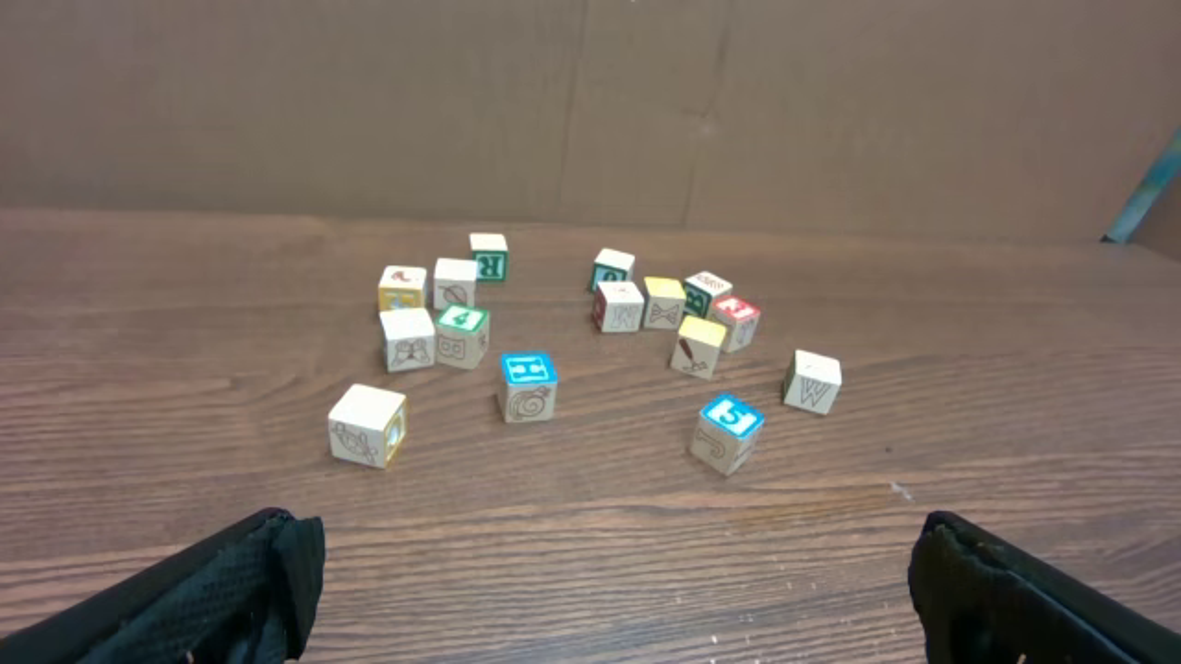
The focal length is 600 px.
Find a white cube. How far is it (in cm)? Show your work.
Position in the image: (366, 415)
Opposite edges: (328, 416), (405, 435)
Span in pixels = √((405 - 328)² + (435 - 416)²) = 79 px
Physical span ≈ 4.3 cm
Distance = focal length × physical span / span in pixels = 600 × 4.3 / 79 = 32.7 cm
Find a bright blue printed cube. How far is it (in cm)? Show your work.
Position in the image: (727, 432)
Opposite edges: (710, 463), (741, 402)
Span in pixels = √((741 - 710)² + (463 - 402)²) = 68 px
Physical span ≈ 4.1 cm
Distance = focal length × physical span / span in pixels = 600 × 4.1 / 68 = 36.2 cm
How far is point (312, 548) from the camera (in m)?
0.10
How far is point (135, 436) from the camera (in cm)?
31.6
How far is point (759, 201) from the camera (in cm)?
69.3
